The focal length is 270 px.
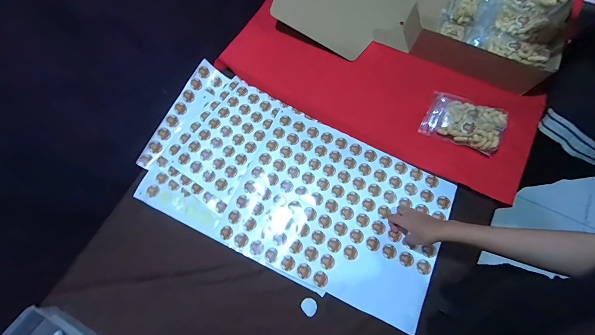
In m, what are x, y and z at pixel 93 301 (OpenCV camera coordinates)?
(-0.435, 0.286, 0.568)

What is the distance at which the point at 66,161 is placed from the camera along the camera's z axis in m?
0.589

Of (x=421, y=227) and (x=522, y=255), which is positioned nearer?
(x=522, y=255)

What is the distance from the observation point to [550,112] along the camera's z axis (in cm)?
64.8

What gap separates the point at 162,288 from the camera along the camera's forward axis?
1.871 feet

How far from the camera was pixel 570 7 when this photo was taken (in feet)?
2.094

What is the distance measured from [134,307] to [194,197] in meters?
0.256

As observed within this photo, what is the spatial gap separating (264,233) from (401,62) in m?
0.535

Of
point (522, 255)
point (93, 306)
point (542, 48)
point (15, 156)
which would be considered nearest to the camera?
point (522, 255)

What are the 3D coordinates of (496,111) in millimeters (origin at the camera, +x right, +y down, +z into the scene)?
(465, -131, 624)

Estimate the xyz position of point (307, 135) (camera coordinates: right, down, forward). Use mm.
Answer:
(25, -82, 685)

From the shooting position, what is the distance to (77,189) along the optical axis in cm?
61.4

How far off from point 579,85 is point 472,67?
210 millimetres

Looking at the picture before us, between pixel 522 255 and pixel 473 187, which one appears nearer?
pixel 522 255

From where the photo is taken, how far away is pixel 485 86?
2.286 feet

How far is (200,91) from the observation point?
2.354 ft

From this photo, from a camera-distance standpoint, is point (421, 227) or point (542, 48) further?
point (542, 48)

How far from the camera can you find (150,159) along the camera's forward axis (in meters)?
0.674

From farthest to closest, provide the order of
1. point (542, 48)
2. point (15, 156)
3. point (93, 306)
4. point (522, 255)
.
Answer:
point (542, 48) > point (93, 306) > point (15, 156) > point (522, 255)

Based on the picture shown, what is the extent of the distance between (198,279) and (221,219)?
0.131 metres

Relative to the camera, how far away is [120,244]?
0.613 m

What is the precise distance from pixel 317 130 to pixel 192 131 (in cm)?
32.6

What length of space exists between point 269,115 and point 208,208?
11.08 inches
